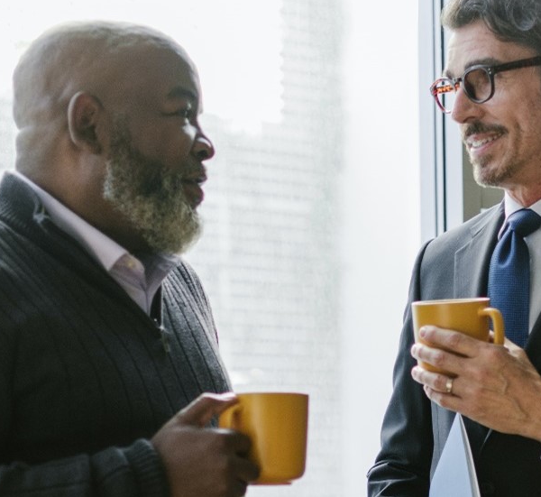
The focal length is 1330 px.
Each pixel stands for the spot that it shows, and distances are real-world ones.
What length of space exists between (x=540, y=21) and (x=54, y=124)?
0.79m

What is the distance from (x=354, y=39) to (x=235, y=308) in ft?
2.27

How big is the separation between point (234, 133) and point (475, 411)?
124 centimetres

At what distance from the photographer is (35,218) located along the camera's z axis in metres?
1.48

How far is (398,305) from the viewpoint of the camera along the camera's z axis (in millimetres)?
3032

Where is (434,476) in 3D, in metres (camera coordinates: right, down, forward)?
(0.23, 0.32, 1.86)

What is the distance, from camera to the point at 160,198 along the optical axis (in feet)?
5.00

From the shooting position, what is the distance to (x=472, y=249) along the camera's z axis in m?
2.02

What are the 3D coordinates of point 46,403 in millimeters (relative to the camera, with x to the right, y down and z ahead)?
(-231, 160, 1369)

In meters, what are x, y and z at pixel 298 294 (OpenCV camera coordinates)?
(0.06, 0.10, 2.84)

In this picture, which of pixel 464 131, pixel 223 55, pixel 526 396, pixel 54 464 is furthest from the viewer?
pixel 223 55

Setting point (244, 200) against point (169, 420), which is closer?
point (169, 420)

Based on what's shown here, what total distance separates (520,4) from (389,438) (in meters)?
0.68

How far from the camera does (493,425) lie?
169 centimetres

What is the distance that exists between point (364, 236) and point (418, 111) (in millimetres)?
343

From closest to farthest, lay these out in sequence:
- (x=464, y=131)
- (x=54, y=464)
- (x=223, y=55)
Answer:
(x=54, y=464) < (x=464, y=131) < (x=223, y=55)

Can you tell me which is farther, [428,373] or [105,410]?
[428,373]

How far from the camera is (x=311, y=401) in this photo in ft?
9.39

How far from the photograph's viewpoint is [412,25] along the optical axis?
311 cm

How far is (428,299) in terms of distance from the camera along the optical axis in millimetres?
2079

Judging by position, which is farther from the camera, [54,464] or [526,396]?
[526,396]

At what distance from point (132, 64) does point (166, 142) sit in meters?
0.10

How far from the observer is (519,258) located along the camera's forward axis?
6.28 ft
